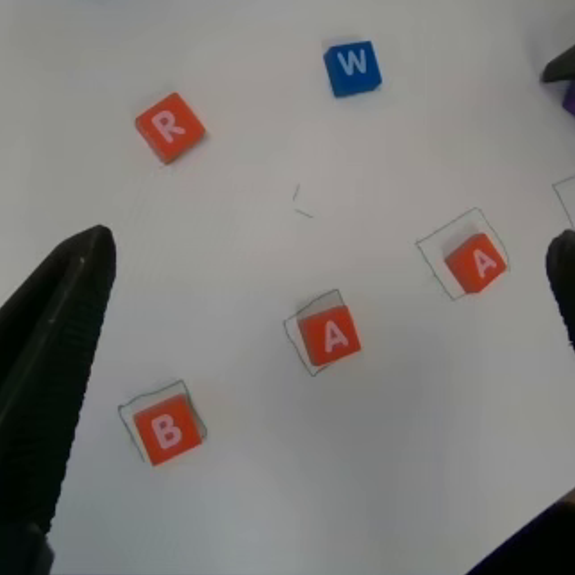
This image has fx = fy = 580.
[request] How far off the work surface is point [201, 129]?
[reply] It's 15 mm up.
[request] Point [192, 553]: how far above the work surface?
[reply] Its height is 0 mm.
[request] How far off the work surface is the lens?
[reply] The camera is at 347 mm.
